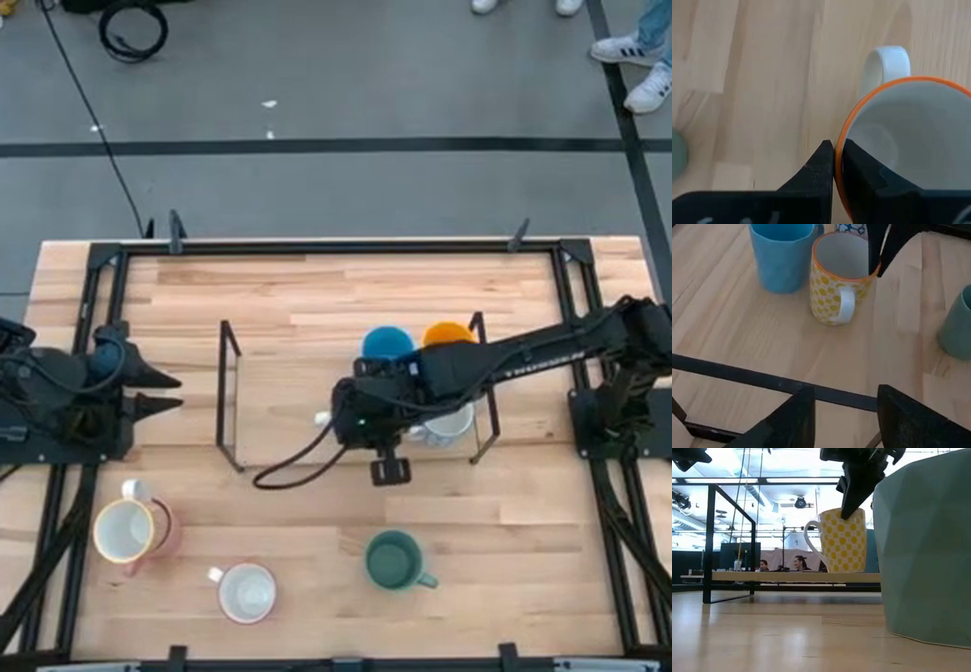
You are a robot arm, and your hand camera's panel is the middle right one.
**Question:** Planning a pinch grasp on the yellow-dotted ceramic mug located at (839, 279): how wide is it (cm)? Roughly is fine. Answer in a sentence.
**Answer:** The width across the yellow-dotted ceramic mug located at (839, 279) works out to 8 centimetres.

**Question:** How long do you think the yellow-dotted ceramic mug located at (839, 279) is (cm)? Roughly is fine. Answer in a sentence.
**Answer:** A ruler laid along the yellow-dotted ceramic mug located at (839, 279) would read about 12 centimetres.

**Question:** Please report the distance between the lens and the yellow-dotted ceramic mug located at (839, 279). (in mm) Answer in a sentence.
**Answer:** In this image, the depth of the yellow-dotted ceramic mug located at (839, 279) is roughly 317 millimetres.

